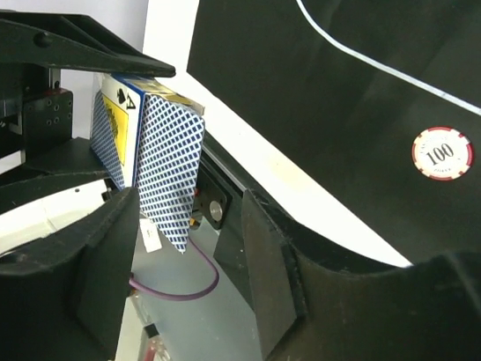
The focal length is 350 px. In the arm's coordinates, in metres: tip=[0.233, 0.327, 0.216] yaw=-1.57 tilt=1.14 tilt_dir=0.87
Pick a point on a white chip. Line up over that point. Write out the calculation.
White chip: pixel (442, 152)
Spot straight below the gripper: (432, 144)
Offset right in the image ≈ 0.008 m
Offset up in the image ≈ -0.005 m
Image right, in the arm's axes = (cos(yaw), sin(yaw)) = (cos(-1.57), sin(-1.57)) = (0.001, -1.000)
Image up, in the arm's axes = (-sin(yaw), cos(yaw)) = (1.000, 0.001)
Move = offset right × image right + offset up × image up = 0.008 × (0.001, -1.000) + (-0.005) × (1.000, 0.001) = (-0.005, -0.008) m
Target = tip + move = (0.233, 0.327) + (-0.005, -0.008) = (0.228, 0.319) m
Length of the move = √((-0.005)² + (-0.008)²) = 0.009 m
Lined up before moving (within 0.02 m)? 0.009 < 0.02, so yes
